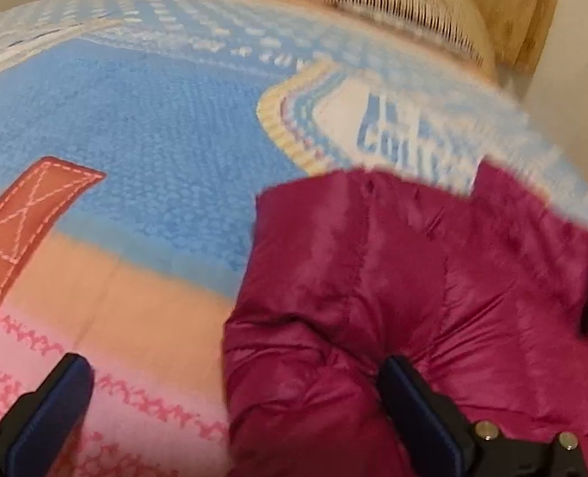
How much larger is the depth of point (94,124) than that of the magenta jacket near (438,324)?
[1] 63 millimeters
[2] 29 millimeters
1
Need depth of point (106,120) from the camera.
[1] 416 millimeters
[2] 899 millimeters
[3] 192 millimeters
[4] 89 millimeters
3
Range to point (476,381)?
[1] 1184 millimeters
[2] 245 millimeters
[3] 539 millimeters
[4] 111 millimeters
4
Depth estimate for point (267,203), please.
[1] 364 millimeters
[2] 602 millimeters
[3] 133 millimeters
[4] 220 millimeters
3
From this vantage point, how far off is point (373,469)?
[1] 38 millimeters
[2] 18 millimeters
[3] 79 millimeters
[4] 9 millimeters
3
What's the camera's distance to point (185,243)?
[1] 141 millimeters
[2] 93 millimeters
[3] 62 millimeters
1
Say the depth of point (17,274).
[1] 175 millimeters
[2] 104 millimeters
2
Can you estimate how far the magenta jacket near (438,324) is from point (267,203)?
[1] 17 millimeters
[2] 83 millimeters
[3] 49 millimeters
[4] 29 millimeters
2
